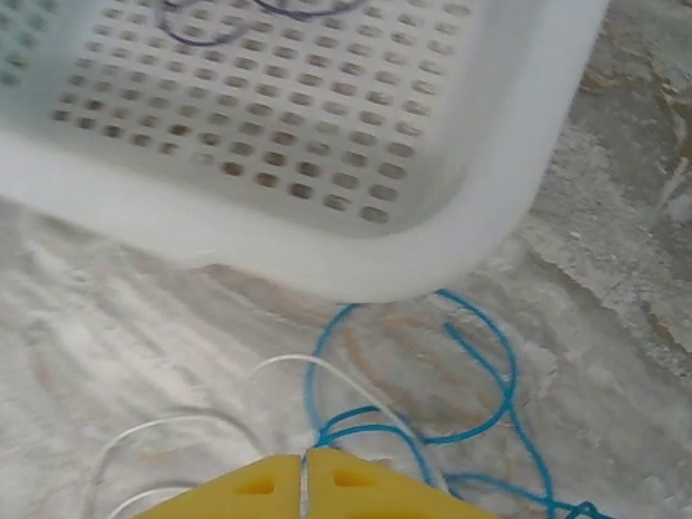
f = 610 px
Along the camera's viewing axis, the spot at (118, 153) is 10.3 in out.
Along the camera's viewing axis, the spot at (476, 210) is 4.9 in out.
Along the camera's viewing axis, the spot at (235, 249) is 5.2 in out.
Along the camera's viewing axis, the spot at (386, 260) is 4.9 in out.
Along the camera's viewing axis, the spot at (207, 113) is 10.1 in out.
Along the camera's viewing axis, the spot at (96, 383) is 9.4 in out.
